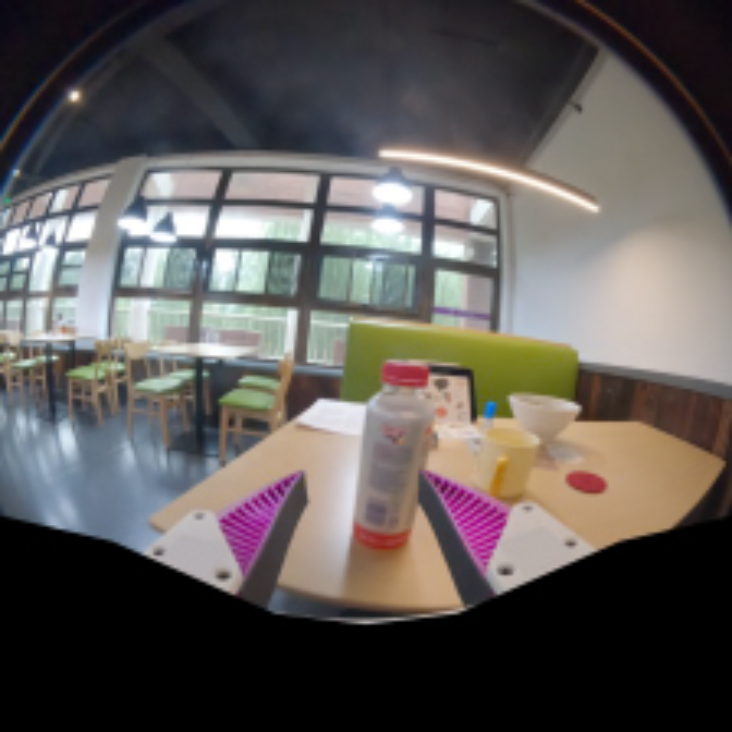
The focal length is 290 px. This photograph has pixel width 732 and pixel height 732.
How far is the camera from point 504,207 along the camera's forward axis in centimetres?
299.4

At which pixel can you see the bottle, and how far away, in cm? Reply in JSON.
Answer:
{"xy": [393, 459], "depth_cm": 23.6}

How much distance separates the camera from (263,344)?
3.165 m

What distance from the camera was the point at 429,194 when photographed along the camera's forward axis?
310.6cm

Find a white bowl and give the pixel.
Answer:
(547, 416)

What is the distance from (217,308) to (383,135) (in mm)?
2840

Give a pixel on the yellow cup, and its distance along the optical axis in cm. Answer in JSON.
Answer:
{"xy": [514, 462], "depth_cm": 35.2}

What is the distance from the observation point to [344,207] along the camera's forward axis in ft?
9.972

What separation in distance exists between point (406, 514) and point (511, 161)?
144.78 inches

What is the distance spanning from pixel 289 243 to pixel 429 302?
1.794 meters

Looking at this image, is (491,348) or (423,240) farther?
(423,240)

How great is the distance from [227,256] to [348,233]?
1.485m

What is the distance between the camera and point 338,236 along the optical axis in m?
3.090

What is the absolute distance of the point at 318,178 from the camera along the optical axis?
2.945 metres

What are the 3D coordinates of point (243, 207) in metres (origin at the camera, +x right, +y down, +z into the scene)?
(-1.533, -1.934, 2.886)

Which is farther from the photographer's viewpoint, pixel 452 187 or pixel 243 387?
pixel 452 187

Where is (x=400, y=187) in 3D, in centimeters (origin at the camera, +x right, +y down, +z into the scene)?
(25.1, -136.2, 189.2)

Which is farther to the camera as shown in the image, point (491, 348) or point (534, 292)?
point (534, 292)

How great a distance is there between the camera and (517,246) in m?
2.863

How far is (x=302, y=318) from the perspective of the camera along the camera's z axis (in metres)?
3.157
